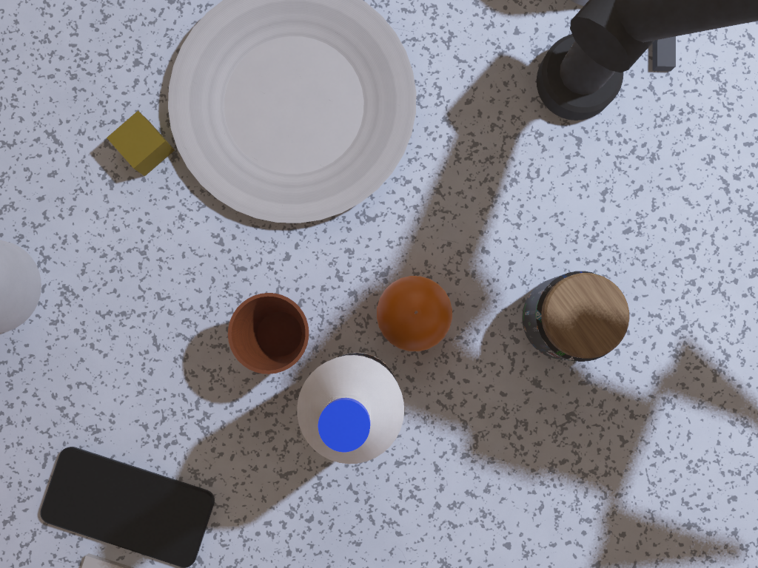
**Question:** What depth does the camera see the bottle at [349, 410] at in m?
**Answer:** around 0.494 m

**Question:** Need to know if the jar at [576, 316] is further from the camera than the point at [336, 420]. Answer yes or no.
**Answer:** yes

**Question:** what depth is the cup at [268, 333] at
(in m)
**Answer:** around 0.793 m

